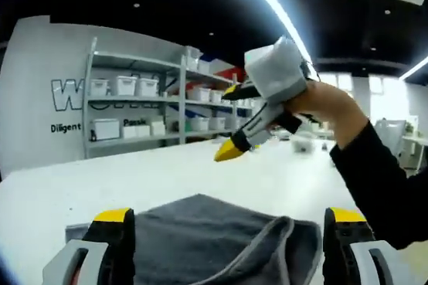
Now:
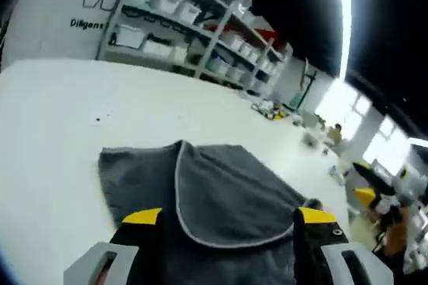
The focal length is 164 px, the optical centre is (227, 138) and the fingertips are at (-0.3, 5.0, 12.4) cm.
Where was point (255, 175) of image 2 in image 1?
[207, 218]
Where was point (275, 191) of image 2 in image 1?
[232, 225]
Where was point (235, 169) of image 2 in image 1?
[181, 219]
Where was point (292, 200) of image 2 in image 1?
[257, 226]
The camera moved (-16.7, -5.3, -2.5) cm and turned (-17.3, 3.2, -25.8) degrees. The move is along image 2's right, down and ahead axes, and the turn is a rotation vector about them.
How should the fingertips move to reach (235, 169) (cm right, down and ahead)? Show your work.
In image 1: (181, 219)
Lens distortion: too large to triangulate
Depth ≈ 34.2 cm
Right of the camera = (x − centre x) × depth / focal length = (235 − 227) × 34.2 / 164 = 1.7 cm
Down from the camera = (y − centre y) × depth / focal length = (169 − 138) × 34.2 / 164 = 6.5 cm
Offset = (right, down, depth) − fingertips = (1.7, 6.5, 34.2) − (-0.3, 5.0, 12.4) = (2.0, 1.5, 21.8) cm
Would the fingertips close on that exact spot? no
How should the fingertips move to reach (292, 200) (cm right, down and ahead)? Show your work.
In image 1: (257, 226)
Lens distortion: too large to triangulate
Depth ≈ 33.0 cm
Right of the camera ≈ 14.7 cm
Down from the camera ≈ 13.9 cm
Offset = (right, down, depth) − fingertips = (14.7, 13.9, 33.0) − (-0.3, 5.0, 12.4) = (15.0, 8.9, 20.6) cm
Would the fingertips close on that exact spot? no
